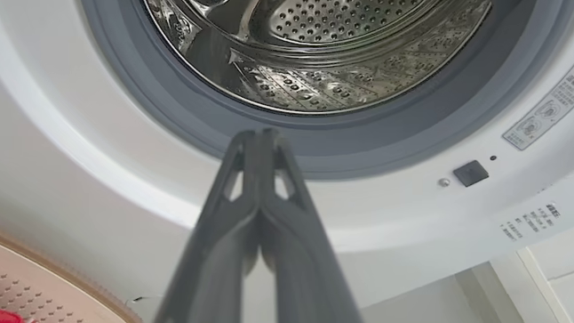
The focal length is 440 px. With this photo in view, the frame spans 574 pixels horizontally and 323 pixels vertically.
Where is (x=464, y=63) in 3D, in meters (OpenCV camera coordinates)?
(0.150, -0.083, 0.372)

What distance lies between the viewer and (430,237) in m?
0.420

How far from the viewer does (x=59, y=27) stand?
1.061ft

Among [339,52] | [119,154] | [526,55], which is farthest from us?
[339,52]

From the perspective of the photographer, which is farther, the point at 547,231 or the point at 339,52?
the point at 339,52

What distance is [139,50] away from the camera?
34.0cm

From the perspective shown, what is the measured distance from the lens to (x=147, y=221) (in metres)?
0.433

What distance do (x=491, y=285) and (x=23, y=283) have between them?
1.713 m

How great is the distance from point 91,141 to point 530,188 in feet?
1.265

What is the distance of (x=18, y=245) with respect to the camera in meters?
0.397

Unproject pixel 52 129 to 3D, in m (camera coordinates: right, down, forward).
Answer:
(-0.205, -0.027, 0.373)

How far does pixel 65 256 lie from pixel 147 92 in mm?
244

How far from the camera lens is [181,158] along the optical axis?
1.329 feet

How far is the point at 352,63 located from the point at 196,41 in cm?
25.6

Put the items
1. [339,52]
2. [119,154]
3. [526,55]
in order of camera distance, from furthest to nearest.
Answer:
[339,52] > [119,154] > [526,55]

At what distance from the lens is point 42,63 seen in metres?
0.344

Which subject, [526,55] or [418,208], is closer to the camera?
[526,55]

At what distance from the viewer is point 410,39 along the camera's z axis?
696mm

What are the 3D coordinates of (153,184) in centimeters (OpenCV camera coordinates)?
(-13.0, 2.2, 42.4)

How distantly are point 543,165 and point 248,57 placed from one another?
18.85 inches

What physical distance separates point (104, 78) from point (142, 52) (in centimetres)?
4.0

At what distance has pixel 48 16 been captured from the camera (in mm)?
317

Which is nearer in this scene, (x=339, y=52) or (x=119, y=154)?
(x=119, y=154)
